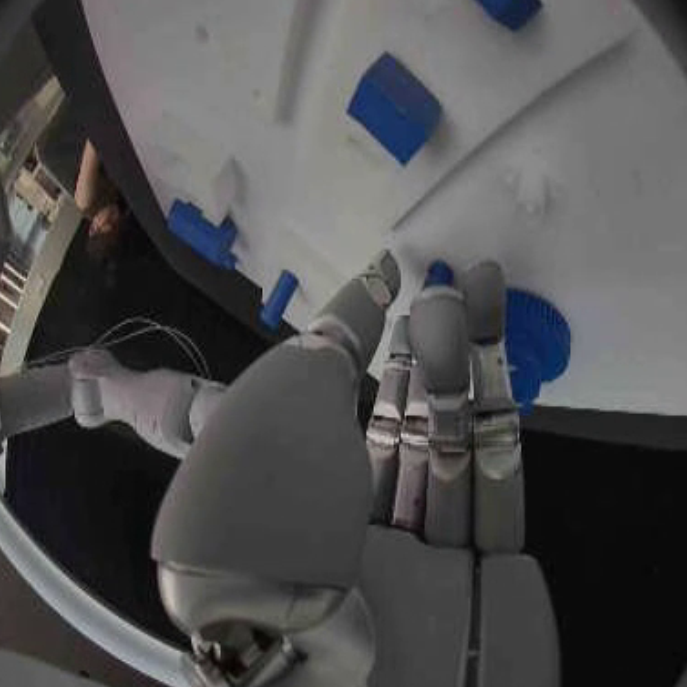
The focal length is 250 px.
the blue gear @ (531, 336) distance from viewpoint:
9.5 centimeters.
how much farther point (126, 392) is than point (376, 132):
25.5 centimeters.
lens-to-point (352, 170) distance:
9.6 centimeters.
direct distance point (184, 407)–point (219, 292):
21.9 centimeters.
